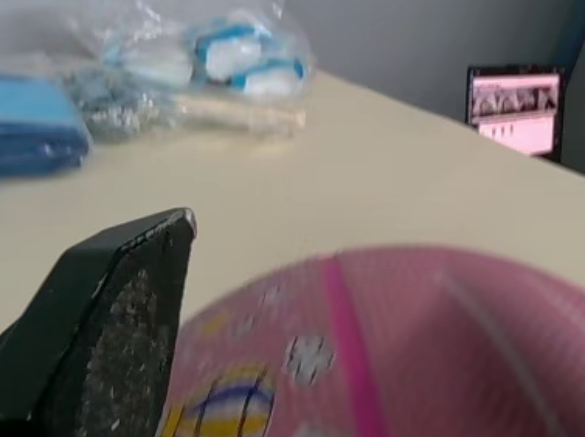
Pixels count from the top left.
- depth gap the spot at (373, 324) vs the spot at (163, 354): 0.03 meters
- depth gap the spot at (474, 411) vs the spot at (65, 323): 0.03 meters
- depth gap the spot at (177, 39) vs the spot at (446, 369): 0.51 meters
- lens-to-spot at (132, 346) distance: 0.08 meters
- straight-line distance the spot at (177, 39) to the spot at (474, 411): 0.58 meters
